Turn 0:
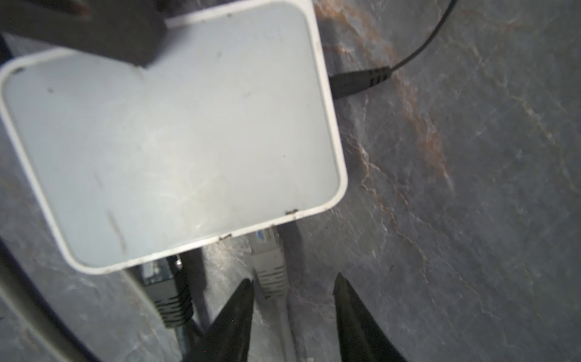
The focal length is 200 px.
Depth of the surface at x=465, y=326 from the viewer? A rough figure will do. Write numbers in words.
eleven centimetres
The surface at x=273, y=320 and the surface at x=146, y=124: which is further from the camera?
the surface at x=273, y=320
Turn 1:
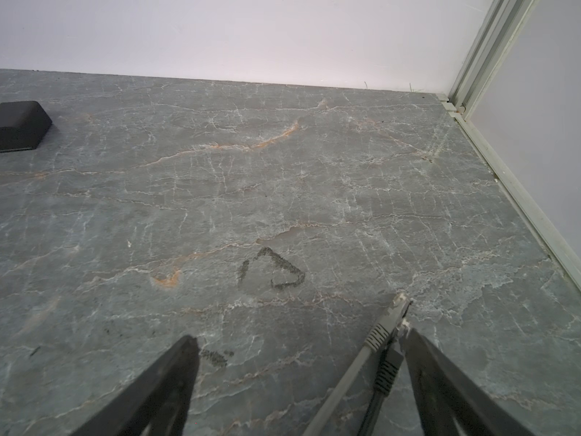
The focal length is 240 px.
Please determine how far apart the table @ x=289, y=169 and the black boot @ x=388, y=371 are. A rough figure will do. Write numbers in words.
eighteen centimetres
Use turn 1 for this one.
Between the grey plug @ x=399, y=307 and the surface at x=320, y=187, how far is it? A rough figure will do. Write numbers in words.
twelve centimetres
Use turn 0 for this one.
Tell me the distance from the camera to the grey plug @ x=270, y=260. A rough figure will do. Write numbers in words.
nine centimetres
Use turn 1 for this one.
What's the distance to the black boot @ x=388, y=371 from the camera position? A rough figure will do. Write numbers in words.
fourteen centimetres
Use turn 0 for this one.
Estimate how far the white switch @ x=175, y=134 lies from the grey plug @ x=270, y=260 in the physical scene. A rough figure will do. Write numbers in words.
six centimetres
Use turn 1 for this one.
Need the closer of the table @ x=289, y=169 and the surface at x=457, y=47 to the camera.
the table @ x=289, y=169
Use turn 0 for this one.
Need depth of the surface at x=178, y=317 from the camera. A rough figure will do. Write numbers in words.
nine centimetres
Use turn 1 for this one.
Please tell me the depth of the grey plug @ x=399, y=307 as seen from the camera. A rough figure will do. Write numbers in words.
seventeen centimetres
